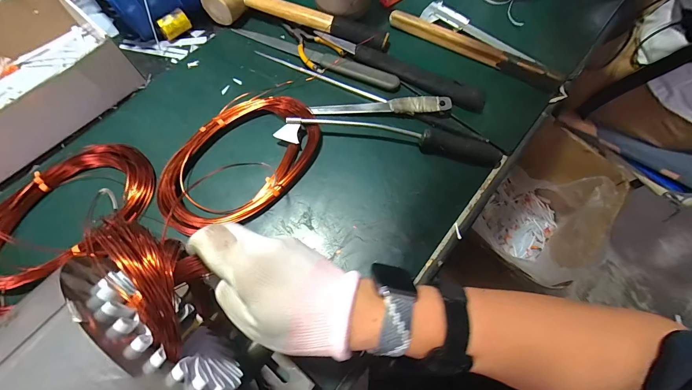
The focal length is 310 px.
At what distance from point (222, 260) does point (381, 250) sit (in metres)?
0.20

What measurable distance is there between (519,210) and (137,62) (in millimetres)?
1001

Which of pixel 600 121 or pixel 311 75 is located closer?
pixel 311 75

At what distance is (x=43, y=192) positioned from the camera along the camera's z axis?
1.258ft

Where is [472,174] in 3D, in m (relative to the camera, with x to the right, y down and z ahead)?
(0.159, -0.025, 0.387)

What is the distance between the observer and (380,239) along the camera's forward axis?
362 mm

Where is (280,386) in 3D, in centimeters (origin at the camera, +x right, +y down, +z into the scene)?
(-5.9, 17.3, 27.8)

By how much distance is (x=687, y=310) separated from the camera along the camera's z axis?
1.13 m

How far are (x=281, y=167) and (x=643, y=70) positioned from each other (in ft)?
2.69

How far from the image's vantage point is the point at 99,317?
6.40 inches

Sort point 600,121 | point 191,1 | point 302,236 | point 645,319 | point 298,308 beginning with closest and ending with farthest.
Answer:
1. point 298,308
2. point 645,319
3. point 302,236
4. point 191,1
5. point 600,121

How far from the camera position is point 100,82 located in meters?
0.41

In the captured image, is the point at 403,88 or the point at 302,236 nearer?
the point at 302,236

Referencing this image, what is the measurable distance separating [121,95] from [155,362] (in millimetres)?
436

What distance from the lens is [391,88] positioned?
44.0 centimetres

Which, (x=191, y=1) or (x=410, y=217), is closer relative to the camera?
(x=410, y=217)

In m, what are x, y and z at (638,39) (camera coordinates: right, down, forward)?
(0.698, -0.371, 0.735)

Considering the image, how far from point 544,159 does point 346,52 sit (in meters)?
0.75

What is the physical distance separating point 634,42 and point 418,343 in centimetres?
94.1

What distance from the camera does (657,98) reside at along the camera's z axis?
2.255ft

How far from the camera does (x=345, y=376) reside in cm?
31.3

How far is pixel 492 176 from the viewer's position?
39.5 centimetres

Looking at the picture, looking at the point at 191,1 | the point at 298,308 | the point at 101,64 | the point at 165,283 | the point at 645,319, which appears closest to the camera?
the point at 165,283
